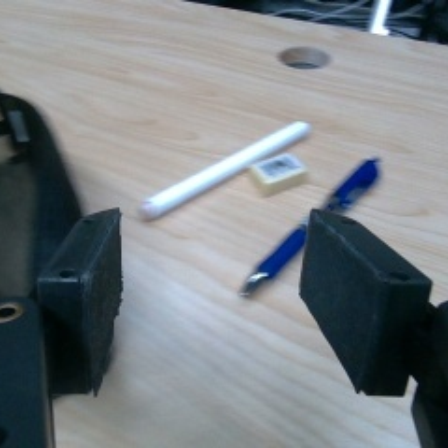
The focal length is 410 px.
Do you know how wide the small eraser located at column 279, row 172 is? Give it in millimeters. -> About 23 mm.
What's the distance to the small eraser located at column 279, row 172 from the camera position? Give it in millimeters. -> Depth: 268 mm.
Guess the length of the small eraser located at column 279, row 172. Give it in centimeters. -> It comes to about 3.6 cm.
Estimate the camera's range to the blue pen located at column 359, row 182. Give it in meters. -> Depth: 0.262 m.
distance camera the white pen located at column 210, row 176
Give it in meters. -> 0.273 m from the camera.
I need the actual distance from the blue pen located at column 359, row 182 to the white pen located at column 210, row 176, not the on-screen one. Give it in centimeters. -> 9.6 cm or so.
